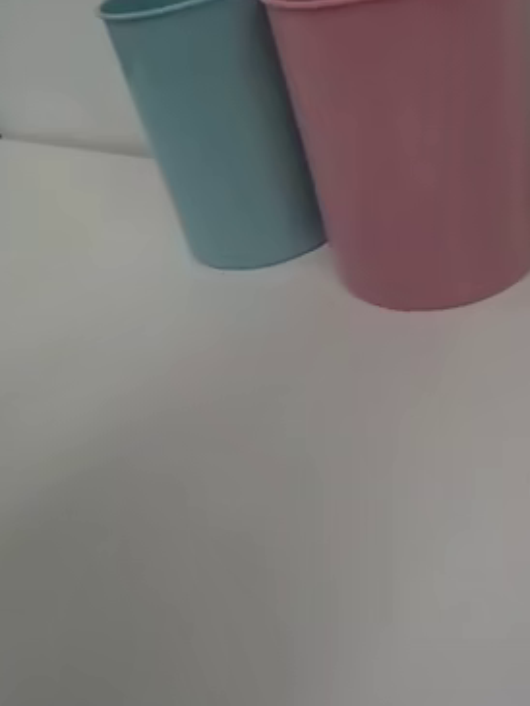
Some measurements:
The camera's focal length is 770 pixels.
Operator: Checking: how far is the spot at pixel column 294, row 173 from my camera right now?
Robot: It's about 0.584 m away.
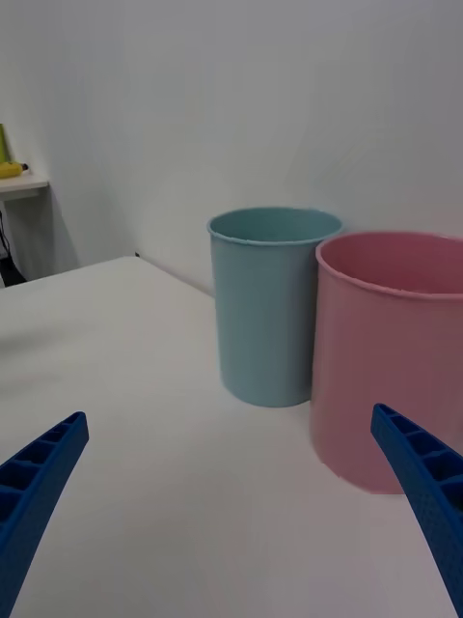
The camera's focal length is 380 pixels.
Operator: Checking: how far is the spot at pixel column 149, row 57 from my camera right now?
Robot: It's about 0.716 m away.
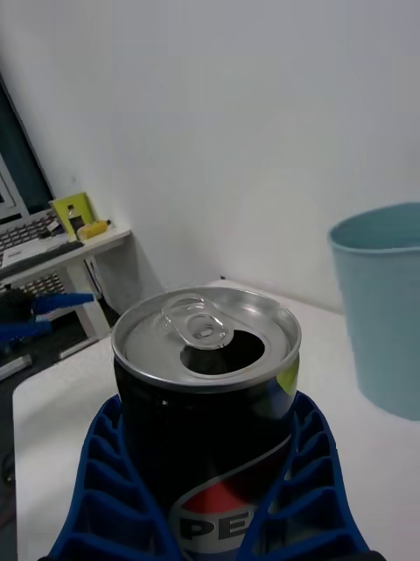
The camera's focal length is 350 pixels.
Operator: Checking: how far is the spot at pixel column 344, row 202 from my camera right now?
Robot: It's about 0.558 m away.
